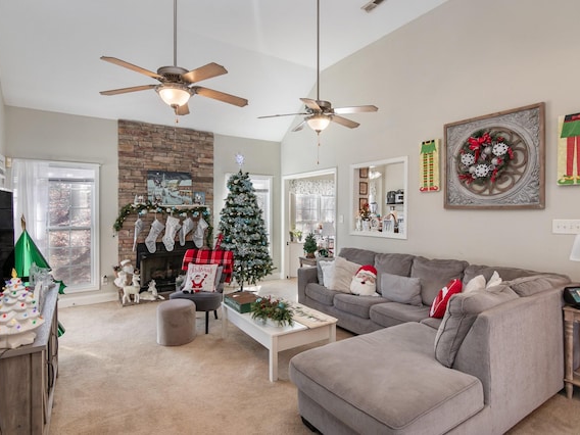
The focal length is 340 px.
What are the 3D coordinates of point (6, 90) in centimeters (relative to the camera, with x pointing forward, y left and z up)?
(444, 372, 167)

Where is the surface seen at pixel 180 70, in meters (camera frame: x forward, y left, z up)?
(2.48, 0.80, 1.07)

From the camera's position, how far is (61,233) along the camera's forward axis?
509 cm

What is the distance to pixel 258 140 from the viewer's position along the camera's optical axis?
22.2 ft

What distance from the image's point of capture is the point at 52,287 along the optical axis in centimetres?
306

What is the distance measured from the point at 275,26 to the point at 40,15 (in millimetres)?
2660

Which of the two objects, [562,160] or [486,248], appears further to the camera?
[486,248]

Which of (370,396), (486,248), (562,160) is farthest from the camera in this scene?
(486,248)

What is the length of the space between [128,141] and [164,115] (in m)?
0.72

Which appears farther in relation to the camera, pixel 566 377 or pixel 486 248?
pixel 486 248

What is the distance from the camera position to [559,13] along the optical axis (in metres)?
3.02

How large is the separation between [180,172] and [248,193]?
1279 millimetres

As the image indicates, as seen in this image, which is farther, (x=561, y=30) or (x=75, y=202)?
(x=75, y=202)

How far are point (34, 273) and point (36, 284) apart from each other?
0.36 m

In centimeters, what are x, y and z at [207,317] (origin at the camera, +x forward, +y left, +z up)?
(401, 97, -118)

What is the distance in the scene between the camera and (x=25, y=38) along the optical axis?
3.96m

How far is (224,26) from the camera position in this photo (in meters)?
4.32

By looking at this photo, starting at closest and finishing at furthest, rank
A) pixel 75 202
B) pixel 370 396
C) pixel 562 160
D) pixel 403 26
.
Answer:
pixel 370 396 < pixel 562 160 < pixel 403 26 < pixel 75 202

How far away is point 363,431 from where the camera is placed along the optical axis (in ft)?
5.67

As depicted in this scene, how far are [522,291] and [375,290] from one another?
1.88m

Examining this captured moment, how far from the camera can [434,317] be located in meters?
3.06

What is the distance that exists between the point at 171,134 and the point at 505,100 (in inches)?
191

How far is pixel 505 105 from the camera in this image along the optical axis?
3.40 metres
